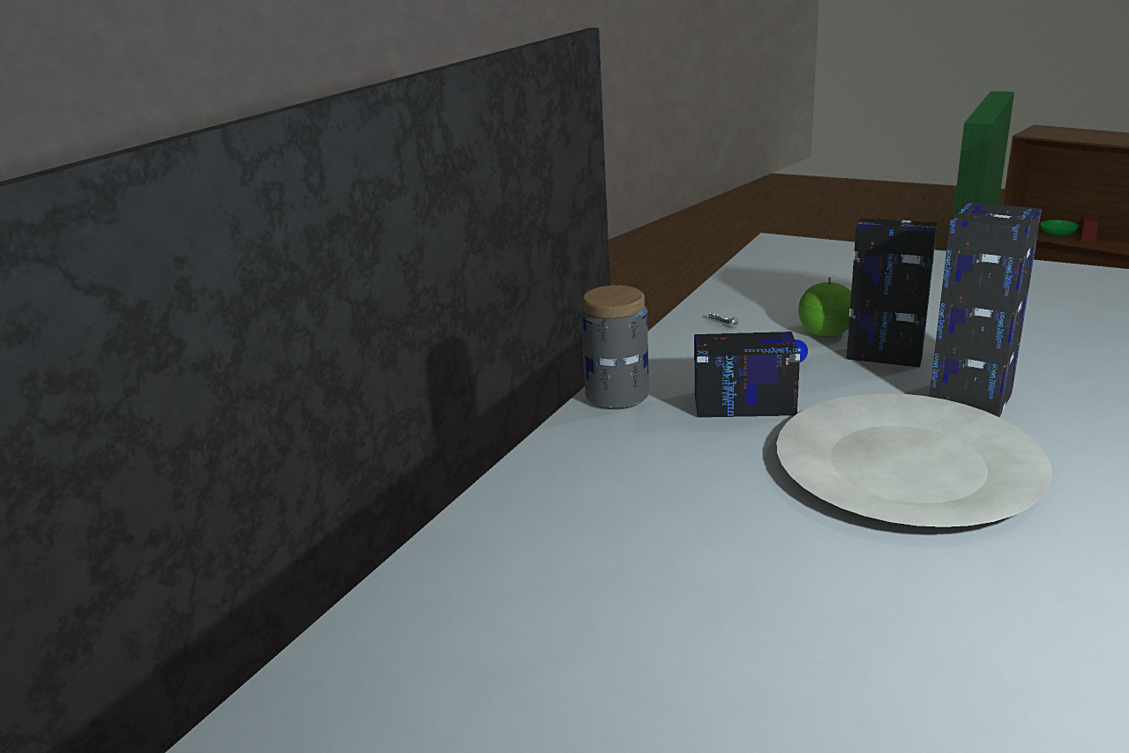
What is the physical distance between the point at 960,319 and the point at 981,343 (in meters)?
0.03

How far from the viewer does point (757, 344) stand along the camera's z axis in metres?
1.08

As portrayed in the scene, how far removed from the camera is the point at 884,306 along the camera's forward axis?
3.811 ft

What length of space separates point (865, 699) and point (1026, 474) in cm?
35.5

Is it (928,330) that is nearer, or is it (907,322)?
(907,322)

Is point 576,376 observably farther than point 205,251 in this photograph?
Yes

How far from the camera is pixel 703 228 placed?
15.653 ft

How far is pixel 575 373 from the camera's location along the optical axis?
1.85 meters

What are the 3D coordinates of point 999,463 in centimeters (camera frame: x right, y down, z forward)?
(43.9, 8.8, 95.6)

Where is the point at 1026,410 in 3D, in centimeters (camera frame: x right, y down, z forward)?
(51.9, 3.8, 106.4)

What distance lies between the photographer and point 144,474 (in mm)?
1014

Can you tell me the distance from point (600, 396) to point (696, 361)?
12.1cm

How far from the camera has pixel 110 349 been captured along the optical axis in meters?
0.95

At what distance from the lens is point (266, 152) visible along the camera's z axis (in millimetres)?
1086

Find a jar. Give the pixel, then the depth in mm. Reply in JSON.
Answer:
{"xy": [615, 346], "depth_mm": 1085}

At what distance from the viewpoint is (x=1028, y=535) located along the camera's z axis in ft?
2.82

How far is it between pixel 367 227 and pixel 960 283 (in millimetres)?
734

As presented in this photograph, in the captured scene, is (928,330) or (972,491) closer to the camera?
(972,491)
